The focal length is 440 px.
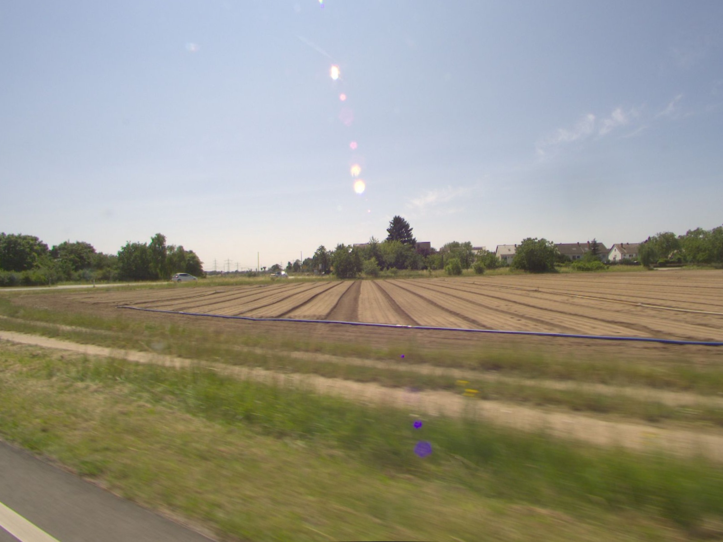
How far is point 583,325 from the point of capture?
12.7 metres

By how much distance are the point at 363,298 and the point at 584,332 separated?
17613mm

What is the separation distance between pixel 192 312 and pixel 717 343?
18.9 meters

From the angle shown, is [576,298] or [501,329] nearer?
[501,329]

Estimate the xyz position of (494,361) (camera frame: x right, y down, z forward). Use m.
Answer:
(2.31, 1.52, 7.59)

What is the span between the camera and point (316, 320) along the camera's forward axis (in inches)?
619

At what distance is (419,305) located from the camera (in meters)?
21.9

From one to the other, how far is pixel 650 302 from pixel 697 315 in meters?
5.93

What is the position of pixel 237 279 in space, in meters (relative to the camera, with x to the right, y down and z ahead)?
(-21.27, 1.38, 77.42)

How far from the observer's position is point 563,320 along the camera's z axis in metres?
14.0

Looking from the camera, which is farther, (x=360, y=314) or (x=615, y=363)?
(x=360, y=314)

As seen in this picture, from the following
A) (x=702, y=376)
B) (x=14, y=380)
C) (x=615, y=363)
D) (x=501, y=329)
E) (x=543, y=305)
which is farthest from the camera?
(x=543, y=305)

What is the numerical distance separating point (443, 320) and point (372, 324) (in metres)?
2.55

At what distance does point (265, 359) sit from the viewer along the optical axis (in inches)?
323

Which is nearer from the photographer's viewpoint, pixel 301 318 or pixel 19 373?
pixel 19 373

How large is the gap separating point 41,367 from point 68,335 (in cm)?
497

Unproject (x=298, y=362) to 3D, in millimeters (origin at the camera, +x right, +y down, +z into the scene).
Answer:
(-1092, 1528, 7763)

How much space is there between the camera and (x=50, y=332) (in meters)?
13.7

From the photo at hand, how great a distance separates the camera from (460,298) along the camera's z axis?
2630cm

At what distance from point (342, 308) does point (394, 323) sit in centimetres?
792

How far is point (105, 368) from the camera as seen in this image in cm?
731

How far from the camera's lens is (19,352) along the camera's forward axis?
405 inches

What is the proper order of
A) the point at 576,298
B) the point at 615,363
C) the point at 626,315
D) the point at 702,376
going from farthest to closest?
1. the point at 576,298
2. the point at 626,315
3. the point at 615,363
4. the point at 702,376
